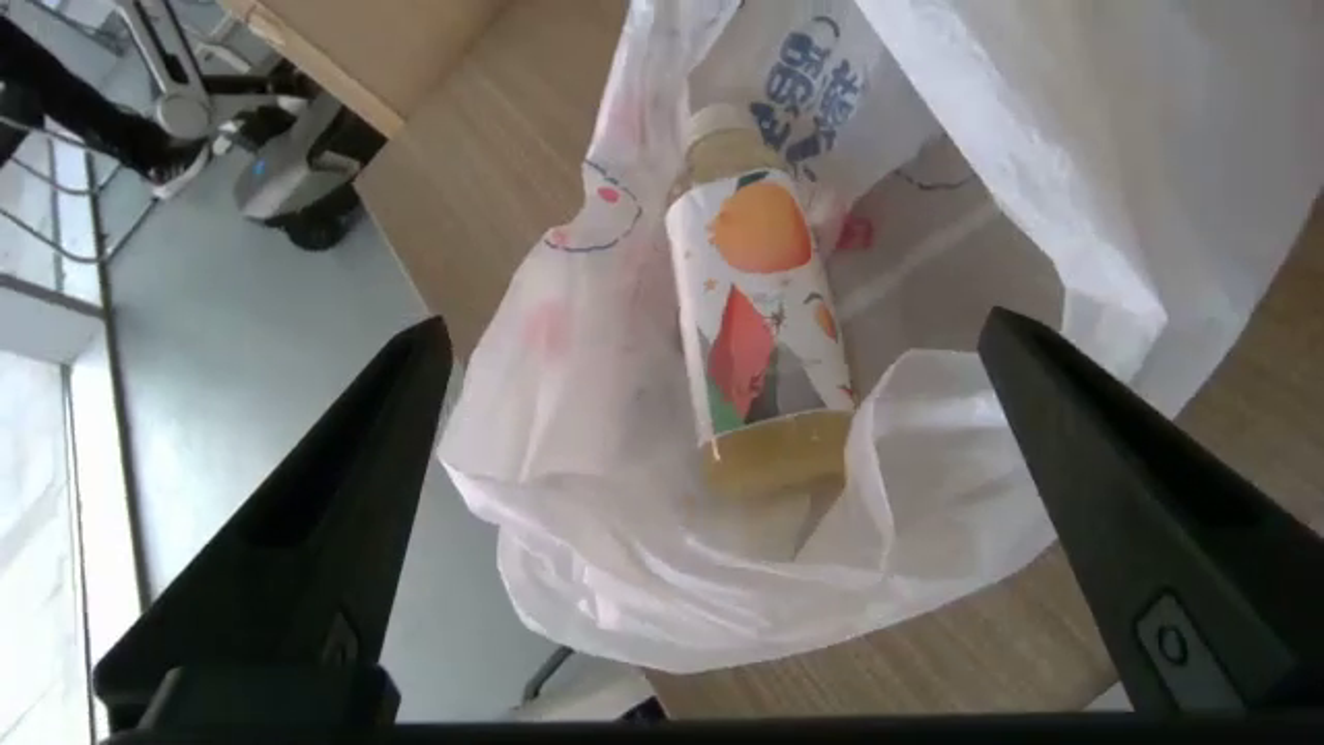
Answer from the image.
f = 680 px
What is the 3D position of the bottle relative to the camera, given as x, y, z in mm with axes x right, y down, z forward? (36, -13, 245)
